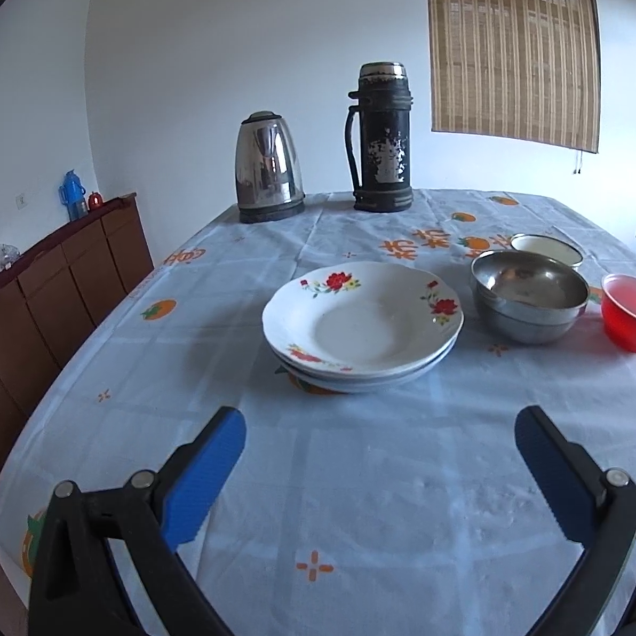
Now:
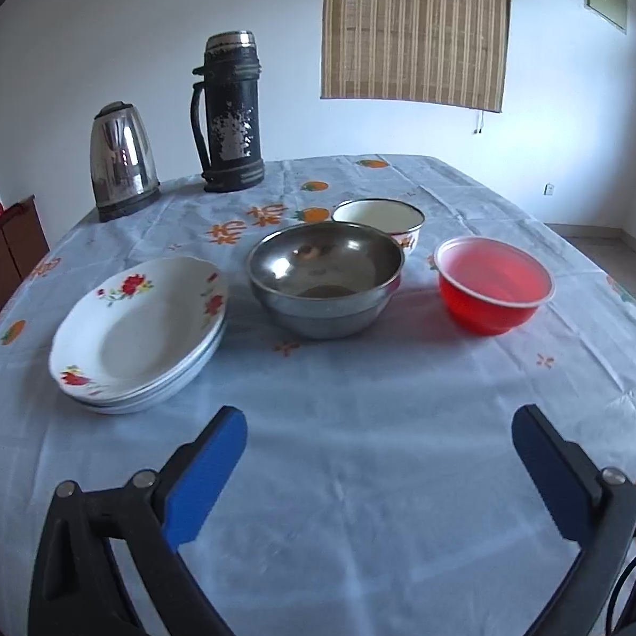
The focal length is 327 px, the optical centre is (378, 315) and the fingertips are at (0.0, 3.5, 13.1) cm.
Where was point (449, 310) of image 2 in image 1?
[609, 330]
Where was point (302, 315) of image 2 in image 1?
[529, 321]
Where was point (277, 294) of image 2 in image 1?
[507, 302]
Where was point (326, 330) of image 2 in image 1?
[537, 336]
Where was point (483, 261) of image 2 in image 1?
[632, 291]
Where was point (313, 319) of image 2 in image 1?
[536, 325]
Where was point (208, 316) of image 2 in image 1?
[442, 315]
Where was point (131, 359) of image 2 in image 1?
[356, 346]
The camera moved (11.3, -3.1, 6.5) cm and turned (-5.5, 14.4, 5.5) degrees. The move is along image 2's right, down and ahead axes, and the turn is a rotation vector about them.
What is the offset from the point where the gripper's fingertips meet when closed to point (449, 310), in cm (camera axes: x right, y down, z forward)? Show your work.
Match in image 1: (609, 330)
Lens distortion: too large to triangulate
Estimated depth ≈ 28.7 cm
Right of the camera ≈ 6.4 cm
Down from the camera ≈ -0.5 cm
Offset = (right, down, depth) - fingertips = (6.4, -0.5, 28.7) - (0.0, 3.5, 13.1) = (6.4, -4.0, 15.6) cm
Between the fingers? no
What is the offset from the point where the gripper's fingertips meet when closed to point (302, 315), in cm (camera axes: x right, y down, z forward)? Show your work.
Match in image 1: (529, 321)
Lens distortion: too large to triangulate
Estimated depth ≈ 22.0 cm
Right of the camera = (x - centre x) · depth / focal length = (302 - 378) · 22.0 / 327 = -5.1 cm
Down from the camera = (y - centre y) · depth / focal length = (315 - 315) · 22.0 / 327 = 0.0 cm
Offset = (right, down, depth) - fingertips = (-5.1, 0.0, 22.0) - (0.0, 3.5, 13.1) = (-5.1, -3.5, 8.9) cm
Between the fingers? no
